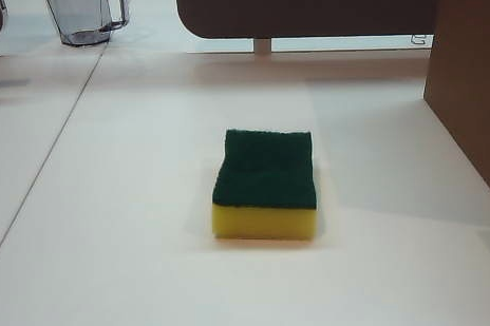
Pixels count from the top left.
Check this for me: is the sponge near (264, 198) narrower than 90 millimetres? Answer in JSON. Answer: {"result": true}
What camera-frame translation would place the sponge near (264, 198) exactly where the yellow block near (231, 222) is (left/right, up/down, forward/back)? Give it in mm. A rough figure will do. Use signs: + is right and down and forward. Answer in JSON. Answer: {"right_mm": -22, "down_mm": 15, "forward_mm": 4}
